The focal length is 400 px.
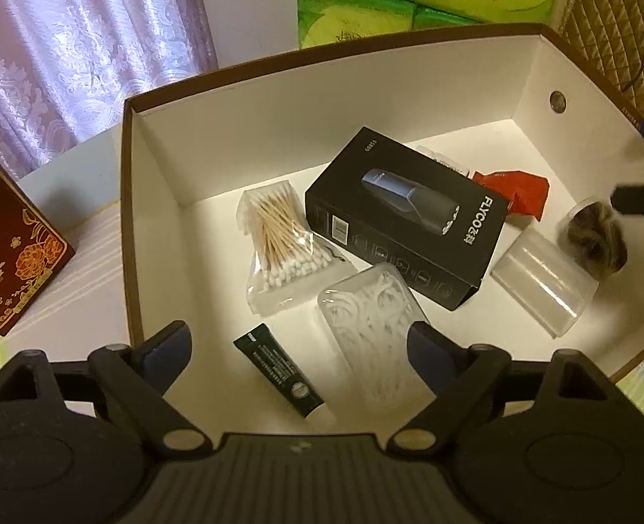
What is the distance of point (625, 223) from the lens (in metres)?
0.25

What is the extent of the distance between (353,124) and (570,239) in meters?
0.19

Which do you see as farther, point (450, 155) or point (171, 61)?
point (171, 61)

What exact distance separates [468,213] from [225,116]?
178mm

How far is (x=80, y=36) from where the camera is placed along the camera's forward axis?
861 mm

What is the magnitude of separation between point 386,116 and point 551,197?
0.17 metres

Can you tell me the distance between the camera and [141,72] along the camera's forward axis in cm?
107.8

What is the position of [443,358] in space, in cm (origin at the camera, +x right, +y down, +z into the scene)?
(3.7, 3.0, 11.5)

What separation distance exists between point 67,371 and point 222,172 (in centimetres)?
23.8

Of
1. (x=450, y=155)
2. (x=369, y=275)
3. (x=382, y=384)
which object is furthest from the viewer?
(x=450, y=155)

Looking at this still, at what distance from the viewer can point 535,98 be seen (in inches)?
12.19

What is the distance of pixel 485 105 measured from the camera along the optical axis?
12.84 inches

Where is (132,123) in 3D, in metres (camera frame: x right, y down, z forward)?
(-0.120, -0.086, 0.218)

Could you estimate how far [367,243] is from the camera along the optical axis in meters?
0.26

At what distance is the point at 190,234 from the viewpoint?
0.974 feet

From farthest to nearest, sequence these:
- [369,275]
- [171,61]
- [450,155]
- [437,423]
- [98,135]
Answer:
1. [171,61]
2. [98,135]
3. [450,155]
4. [369,275]
5. [437,423]

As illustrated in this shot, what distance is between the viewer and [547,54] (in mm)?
267

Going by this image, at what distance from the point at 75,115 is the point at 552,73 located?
1338mm

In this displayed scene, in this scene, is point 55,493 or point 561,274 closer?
point 55,493

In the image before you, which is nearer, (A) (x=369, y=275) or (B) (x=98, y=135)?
(A) (x=369, y=275)

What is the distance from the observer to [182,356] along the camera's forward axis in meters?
0.13

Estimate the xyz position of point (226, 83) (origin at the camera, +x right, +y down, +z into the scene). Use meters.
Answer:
(-0.061, -0.114, 0.230)

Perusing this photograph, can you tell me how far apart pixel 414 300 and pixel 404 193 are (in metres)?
0.07
